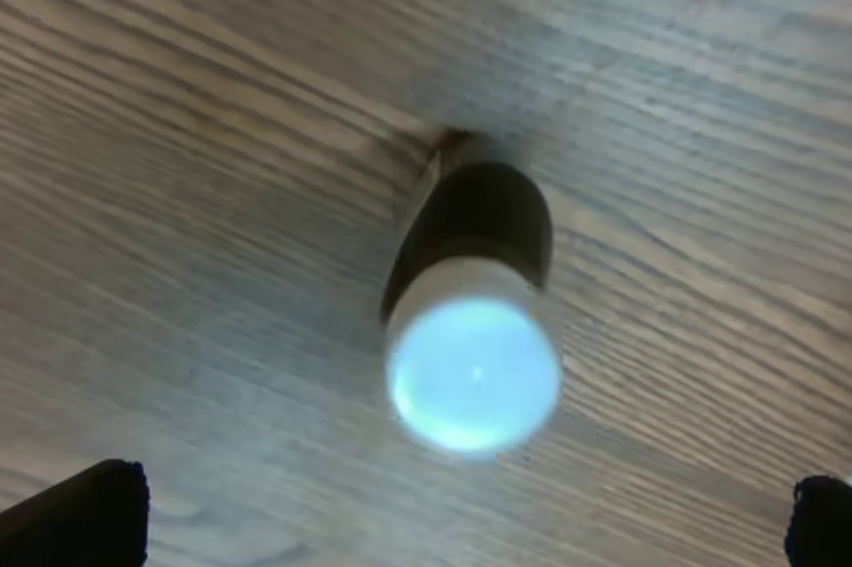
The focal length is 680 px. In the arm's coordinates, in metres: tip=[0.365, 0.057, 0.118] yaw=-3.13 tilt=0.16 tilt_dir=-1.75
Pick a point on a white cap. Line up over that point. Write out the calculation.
White cap: at (470, 316)
Spot straight below the gripper: (456, 439)
Error right in the image ≈ 0.002 m
Error up in the image ≈ 0.022 m
Image right, in the arm's axes = (cos(yaw), sin(yaw)) = (cos(-3.13), sin(-3.13)) = (-1.000, -0.012)
Image up, in the arm's axes = (-sin(yaw), cos(yaw)) = (0.012, -1.000)
Move = error right × image right + error up × image up = 0.002 × (-1.000, -0.012) + 0.022 × (0.012, -1.000) = (-0.002, -0.022) m
Goal = tip + move = (0.365, 0.057) + (-0.002, -0.022) = (0.363, 0.035) m
Length of the move = √((-0.002)² + (-0.022)²) = 0.022 m
Lined up before moving (within 0.02 m)? 0.022 ≥ 0.02, so no
